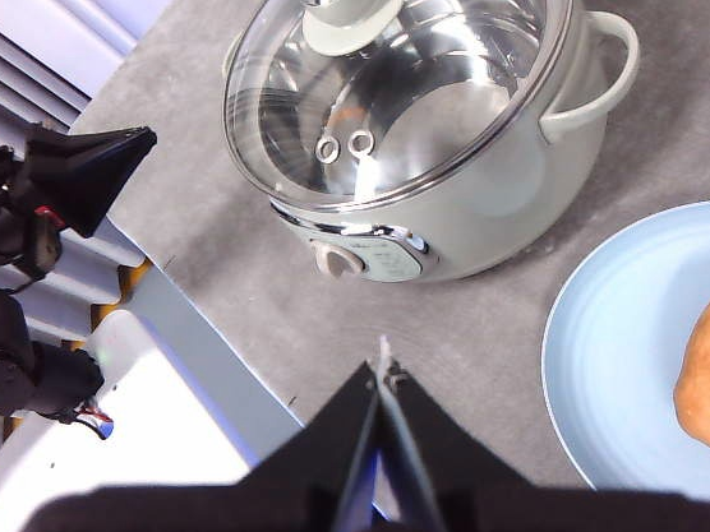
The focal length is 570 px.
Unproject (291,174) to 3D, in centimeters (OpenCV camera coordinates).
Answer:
(-4.4, -6.4, 40.0)

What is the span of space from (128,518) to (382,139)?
0.457 metres

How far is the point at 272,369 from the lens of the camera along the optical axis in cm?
47.7

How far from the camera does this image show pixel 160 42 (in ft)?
2.388

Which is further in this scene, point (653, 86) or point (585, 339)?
point (653, 86)

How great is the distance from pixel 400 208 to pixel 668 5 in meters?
0.290

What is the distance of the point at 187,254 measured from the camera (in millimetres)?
573

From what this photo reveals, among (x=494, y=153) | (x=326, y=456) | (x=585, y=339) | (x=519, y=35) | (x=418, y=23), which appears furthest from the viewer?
(x=418, y=23)

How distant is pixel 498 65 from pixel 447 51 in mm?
44

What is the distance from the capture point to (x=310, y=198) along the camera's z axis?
13.90 inches

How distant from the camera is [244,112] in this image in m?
0.402

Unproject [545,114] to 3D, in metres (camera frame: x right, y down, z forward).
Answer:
(0.103, -0.082, 0.307)

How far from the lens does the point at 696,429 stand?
282mm

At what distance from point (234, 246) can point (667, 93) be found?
0.381 m

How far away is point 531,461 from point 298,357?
19.9 cm

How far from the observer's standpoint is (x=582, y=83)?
31.6cm

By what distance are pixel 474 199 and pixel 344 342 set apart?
0.584ft

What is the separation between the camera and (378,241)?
0.351 m

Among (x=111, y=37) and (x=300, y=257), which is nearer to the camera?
(x=300, y=257)

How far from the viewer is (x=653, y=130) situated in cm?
39.7

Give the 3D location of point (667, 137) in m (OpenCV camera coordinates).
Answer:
(0.216, -0.089, 0.390)

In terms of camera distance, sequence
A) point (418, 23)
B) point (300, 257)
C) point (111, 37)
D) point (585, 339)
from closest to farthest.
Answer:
point (585, 339) → point (418, 23) → point (300, 257) → point (111, 37)

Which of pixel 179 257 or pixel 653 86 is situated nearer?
pixel 653 86
